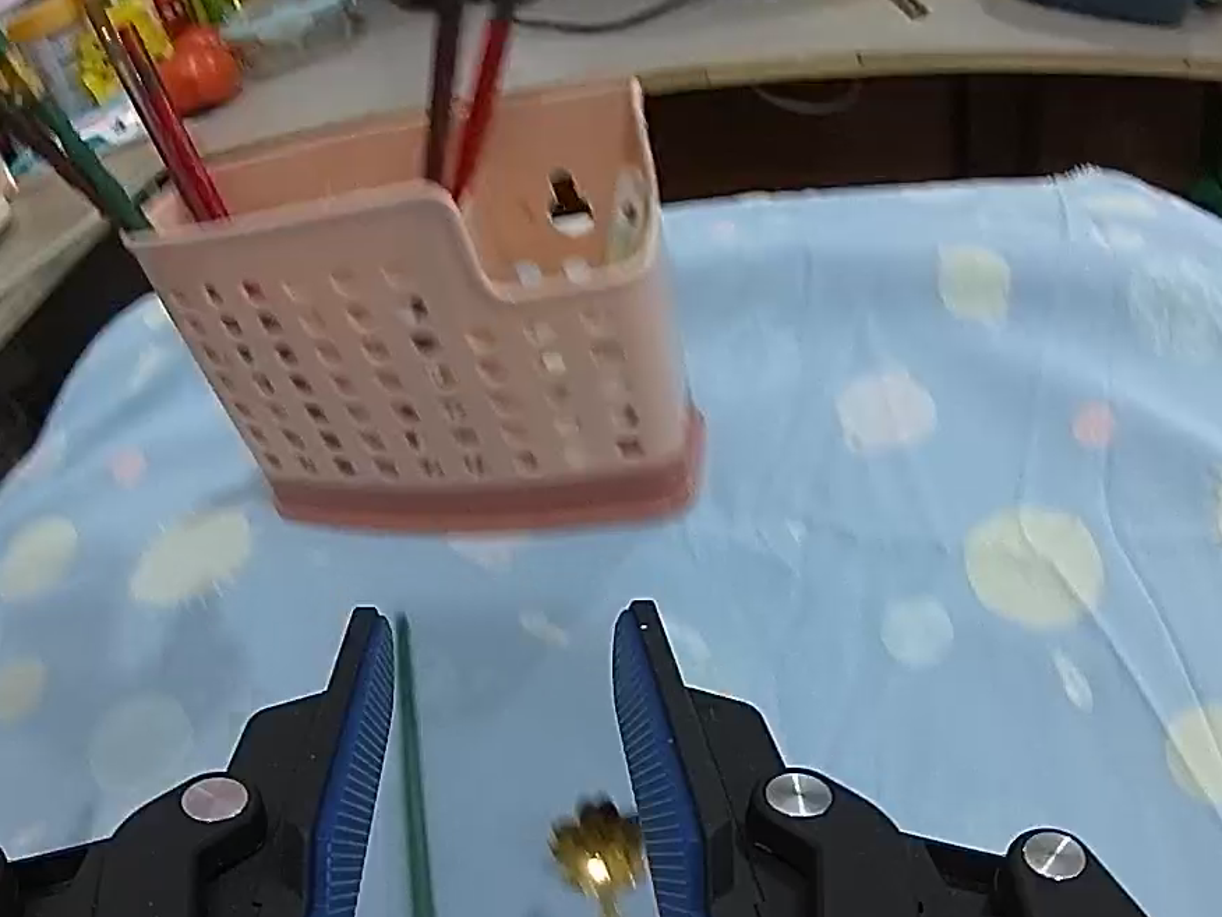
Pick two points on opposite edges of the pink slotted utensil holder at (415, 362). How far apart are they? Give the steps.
True size ≈ 16.1 cm
Opposite edges: (375, 119), (452, 530)
Size in the image = √((452 − 375)² + (530 − 119)²) = 418 px
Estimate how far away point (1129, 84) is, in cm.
58.7
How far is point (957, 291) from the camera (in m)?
0.344
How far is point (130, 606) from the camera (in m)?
0.356
